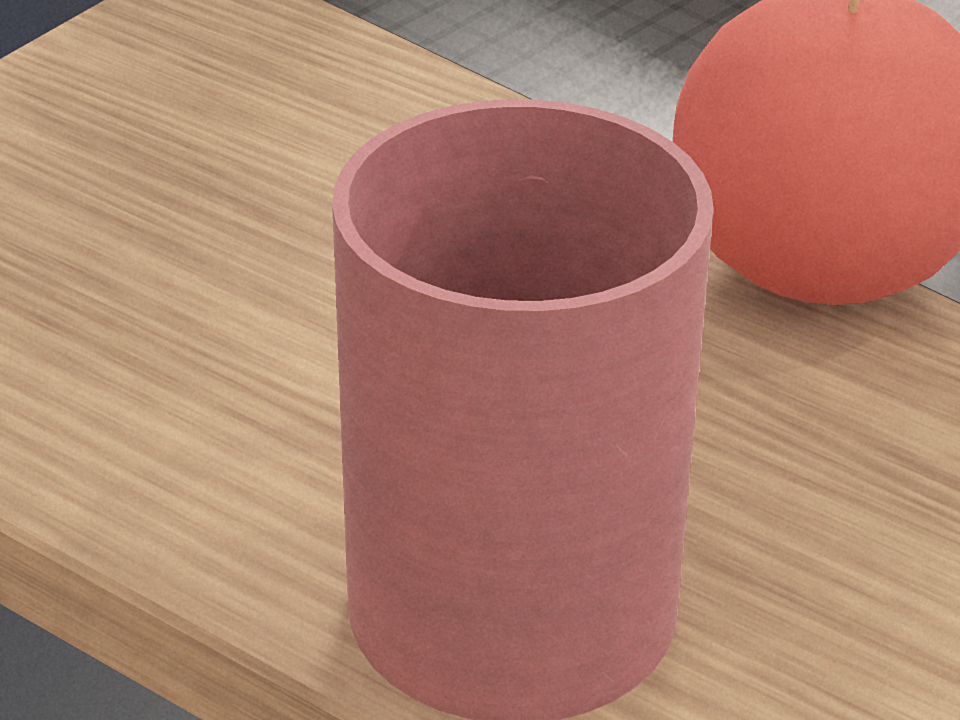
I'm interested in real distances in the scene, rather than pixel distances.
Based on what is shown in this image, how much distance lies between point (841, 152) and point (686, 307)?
12.7 cm

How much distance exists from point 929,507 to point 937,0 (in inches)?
9.79

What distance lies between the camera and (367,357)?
0.420 metres

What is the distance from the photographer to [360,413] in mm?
432

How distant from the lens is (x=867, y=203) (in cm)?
53.0

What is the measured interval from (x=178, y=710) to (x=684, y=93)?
46.79 inches

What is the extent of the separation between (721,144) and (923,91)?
50 mm

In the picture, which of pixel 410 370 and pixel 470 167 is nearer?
pixel 410 370

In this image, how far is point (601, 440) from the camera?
0.417m

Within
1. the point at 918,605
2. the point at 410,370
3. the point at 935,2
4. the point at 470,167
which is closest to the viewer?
the point at 410,370

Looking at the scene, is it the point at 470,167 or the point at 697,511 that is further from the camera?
the point at 697,511

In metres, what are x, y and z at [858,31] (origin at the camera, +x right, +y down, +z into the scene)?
(0.092, -0.080, 0.537)

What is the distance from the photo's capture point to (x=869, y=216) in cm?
53.1

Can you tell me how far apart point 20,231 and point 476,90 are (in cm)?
14.6

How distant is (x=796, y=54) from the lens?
1.753 ft

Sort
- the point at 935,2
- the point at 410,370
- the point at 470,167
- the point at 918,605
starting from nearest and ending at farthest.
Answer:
the point at 410,370 < the point at 470,167 < the point at 918,605 < the point at 935,2

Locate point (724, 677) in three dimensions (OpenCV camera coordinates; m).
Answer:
(0.052, 0.068, 0.471)

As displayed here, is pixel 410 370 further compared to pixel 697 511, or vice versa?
pixel 697 511

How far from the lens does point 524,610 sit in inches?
17.33

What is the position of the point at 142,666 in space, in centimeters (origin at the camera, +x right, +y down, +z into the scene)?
(-7.7, 7.0, 50.2)

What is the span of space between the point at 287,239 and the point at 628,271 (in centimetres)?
16.1

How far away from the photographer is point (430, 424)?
41.6cm

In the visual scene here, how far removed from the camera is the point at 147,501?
0.515 m
